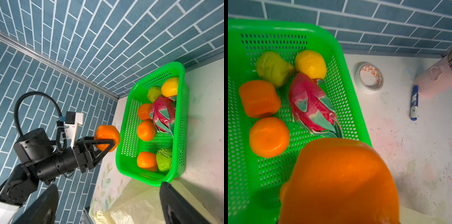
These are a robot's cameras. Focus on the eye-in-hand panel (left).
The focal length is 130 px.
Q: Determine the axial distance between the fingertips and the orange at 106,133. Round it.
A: 21 centimeters along the approach axis.
